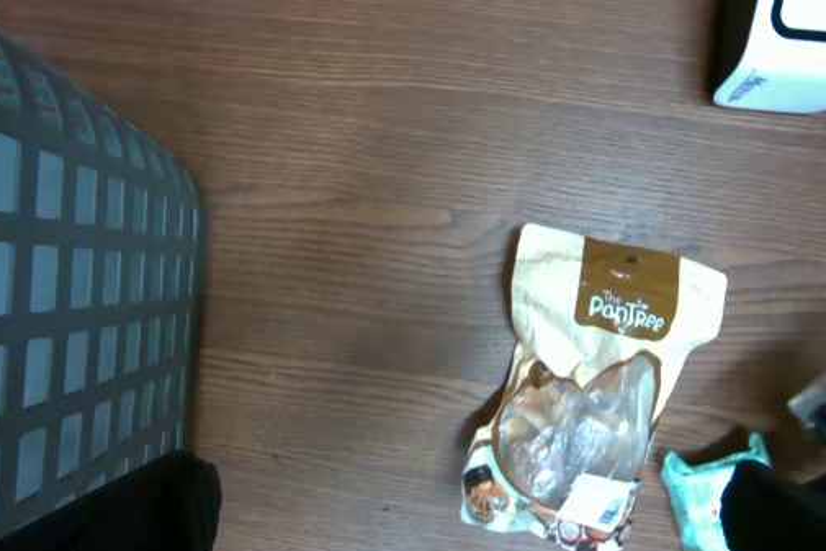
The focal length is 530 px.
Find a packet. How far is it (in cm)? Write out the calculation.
Pixel: (615, 303)
Endpoints: (557, 543), (628, 248)
Apparent size = sqrt((628 - 557)^2 + (543 - 248)^2) = 303 px
Actual size: about 21.2 cm
Distance from the camera = focal length * actual size / apparent size = 530 * 21.2 / 303 = 37.1 cm
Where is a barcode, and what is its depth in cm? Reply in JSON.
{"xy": [609, 515], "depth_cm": 37.2}
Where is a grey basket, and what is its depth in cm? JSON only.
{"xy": [74, 219], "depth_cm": 22.0}
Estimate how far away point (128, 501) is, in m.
0.075
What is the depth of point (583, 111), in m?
0.392
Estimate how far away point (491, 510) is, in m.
0.360
